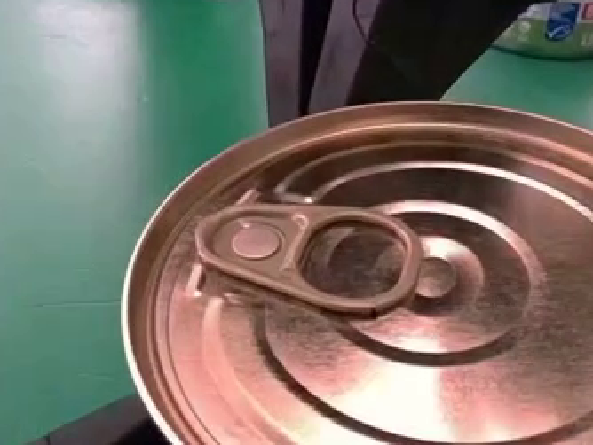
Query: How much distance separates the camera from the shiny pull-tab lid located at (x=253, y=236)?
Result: Its depth is about 87 mm.
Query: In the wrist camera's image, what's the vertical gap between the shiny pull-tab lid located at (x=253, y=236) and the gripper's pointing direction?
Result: 34 mm up.
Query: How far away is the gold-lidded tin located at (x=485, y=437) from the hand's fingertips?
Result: 44 mm away.
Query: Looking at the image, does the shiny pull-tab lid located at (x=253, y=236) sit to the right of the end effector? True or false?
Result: False
